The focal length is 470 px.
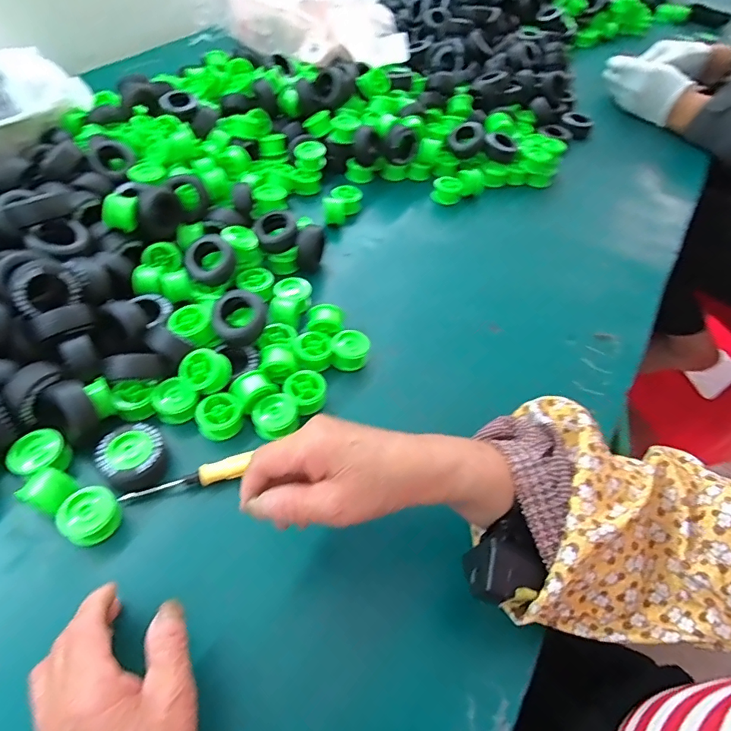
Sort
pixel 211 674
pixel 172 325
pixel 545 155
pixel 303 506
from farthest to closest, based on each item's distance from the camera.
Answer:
pixel 545 155 > pixel 172 325 > pixel 211 674 > pixel 303 506

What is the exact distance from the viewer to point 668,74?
798mm

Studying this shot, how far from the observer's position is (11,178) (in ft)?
1.588

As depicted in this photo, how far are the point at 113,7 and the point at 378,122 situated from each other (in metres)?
0.580

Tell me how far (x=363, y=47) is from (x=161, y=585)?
822 millimetres

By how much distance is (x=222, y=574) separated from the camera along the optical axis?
0.330m

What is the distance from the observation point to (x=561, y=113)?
786 mm

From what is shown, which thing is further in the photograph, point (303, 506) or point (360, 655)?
point (360, 655)

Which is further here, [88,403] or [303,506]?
[88,403]

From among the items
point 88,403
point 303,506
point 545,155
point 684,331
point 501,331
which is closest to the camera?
point 303,506

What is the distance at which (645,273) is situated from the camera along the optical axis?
576mm

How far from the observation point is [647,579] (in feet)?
0.963

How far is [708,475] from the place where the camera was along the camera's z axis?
1.001ft

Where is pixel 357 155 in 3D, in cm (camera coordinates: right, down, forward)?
(-1.2, -27.3, 60.3)

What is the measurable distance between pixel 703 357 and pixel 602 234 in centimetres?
56.8

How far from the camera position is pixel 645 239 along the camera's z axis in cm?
65.2

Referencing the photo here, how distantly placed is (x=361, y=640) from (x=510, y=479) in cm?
15.6

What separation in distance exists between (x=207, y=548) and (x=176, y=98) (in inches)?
22.11

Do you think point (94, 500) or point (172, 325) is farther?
point (172, 325)

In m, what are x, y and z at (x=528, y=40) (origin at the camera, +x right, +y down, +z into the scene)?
(0.304, -0.611, 0.879)

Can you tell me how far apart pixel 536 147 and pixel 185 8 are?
0.708 m

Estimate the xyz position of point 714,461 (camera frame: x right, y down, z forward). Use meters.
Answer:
(0.850, 0.233, 1.195)

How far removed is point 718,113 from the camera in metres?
0.772
